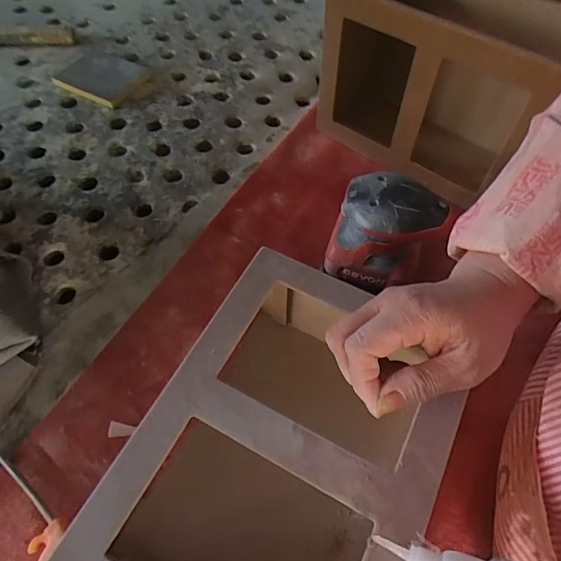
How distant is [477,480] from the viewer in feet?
1.211

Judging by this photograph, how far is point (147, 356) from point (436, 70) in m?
0.433

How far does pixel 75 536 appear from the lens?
26.1 cm

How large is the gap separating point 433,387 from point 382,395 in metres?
0.032

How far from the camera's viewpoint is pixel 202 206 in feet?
1.854

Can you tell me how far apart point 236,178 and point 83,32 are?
475 mm

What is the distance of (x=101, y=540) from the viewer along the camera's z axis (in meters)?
0.260

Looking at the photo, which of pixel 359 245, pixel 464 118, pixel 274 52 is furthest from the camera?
pixel 274 52

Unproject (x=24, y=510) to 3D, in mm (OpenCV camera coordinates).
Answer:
(-229, 205, 375)

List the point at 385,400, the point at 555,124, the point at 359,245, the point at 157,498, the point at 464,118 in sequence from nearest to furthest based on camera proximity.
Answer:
the point at 385,400 < the point at 555,124 < the point at 157,498 < the point at 359,245 < the point at 464,118

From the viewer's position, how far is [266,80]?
2.307ft

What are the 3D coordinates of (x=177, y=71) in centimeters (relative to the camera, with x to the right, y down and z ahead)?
(-17.4, -35.3, 70.8)

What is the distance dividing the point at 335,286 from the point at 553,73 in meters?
0.280

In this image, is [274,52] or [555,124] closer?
[555,124]

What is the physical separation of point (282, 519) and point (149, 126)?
561 millimetres

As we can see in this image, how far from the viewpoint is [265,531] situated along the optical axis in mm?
360

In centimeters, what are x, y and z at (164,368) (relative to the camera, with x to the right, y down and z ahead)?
(-12.4, 9.3, 44.5)

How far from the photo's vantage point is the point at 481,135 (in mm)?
562

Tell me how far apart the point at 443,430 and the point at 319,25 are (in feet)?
2.526

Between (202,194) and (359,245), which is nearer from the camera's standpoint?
(359,245)

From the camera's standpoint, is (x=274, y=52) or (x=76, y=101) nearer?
(x=76, y=101)

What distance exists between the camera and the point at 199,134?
2.080 ft

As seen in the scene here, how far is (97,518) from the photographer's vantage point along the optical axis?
0.265 m
